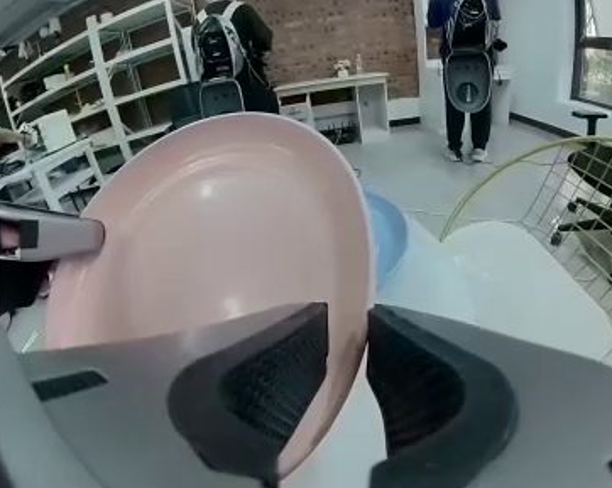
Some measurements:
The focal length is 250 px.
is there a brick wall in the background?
yes, there is.

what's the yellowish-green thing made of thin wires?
it looks like a wire basket or rack.

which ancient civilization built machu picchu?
the inca built machu picchu.

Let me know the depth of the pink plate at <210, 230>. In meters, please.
0.17 m.

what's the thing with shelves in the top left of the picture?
it's a white shelving rack.

